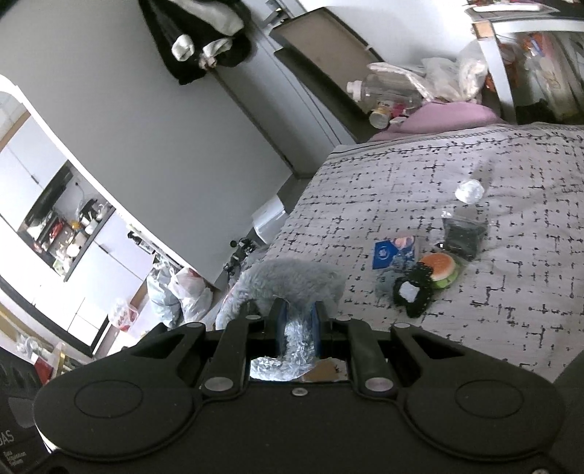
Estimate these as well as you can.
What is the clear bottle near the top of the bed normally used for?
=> Holding liquids
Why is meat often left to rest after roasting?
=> Resting lets the juices settle back through the meat, so less is lost when it is cut.
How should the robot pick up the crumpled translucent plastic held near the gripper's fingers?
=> Pinch a fold gently and lift slowly
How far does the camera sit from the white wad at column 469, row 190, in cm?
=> 35.8 centimetres.
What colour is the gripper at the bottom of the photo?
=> The gripper is black.
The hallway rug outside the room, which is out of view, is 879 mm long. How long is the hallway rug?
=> The hallway rug is 879 mm long.
